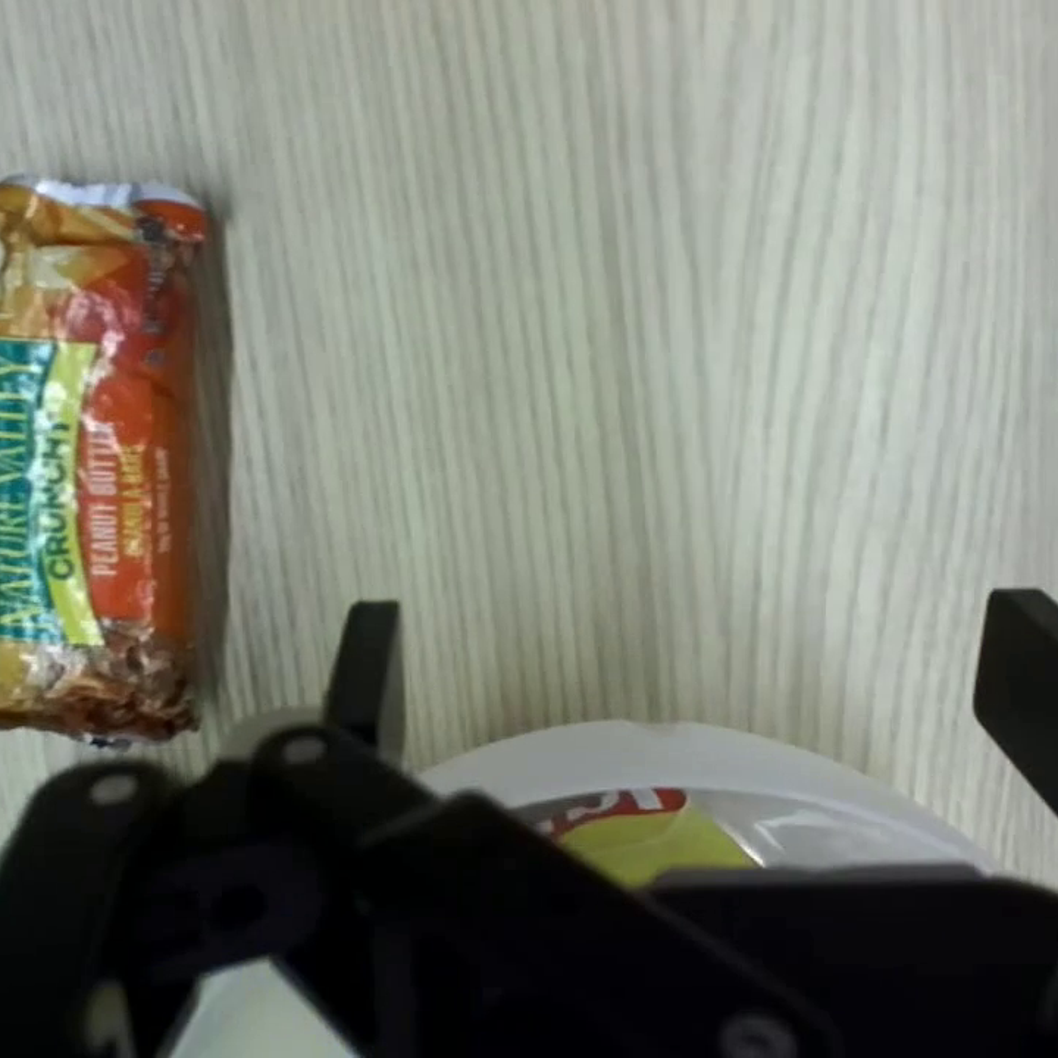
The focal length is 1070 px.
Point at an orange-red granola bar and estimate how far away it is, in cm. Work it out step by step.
Location: (91, 456)
Opposite edges: (87, 739), (98, 184)
Apparent size = sqrt((98 - 87)^2 + (739 - 184)^2) = 555 px
Physical size: about 12.1 cm
Distance from the camera = focal length * physical size / apparent size = 1070 * 12.1 / 555 = 23.3 cm
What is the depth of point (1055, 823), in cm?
27.3
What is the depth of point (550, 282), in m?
0.243
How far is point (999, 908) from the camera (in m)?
0.090
